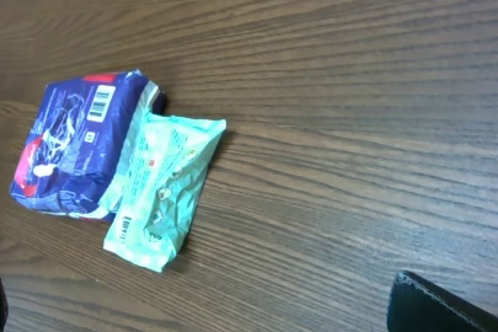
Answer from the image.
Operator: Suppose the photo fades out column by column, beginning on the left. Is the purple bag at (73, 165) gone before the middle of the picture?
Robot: Yes.
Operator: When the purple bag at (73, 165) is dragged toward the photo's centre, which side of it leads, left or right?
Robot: Right.
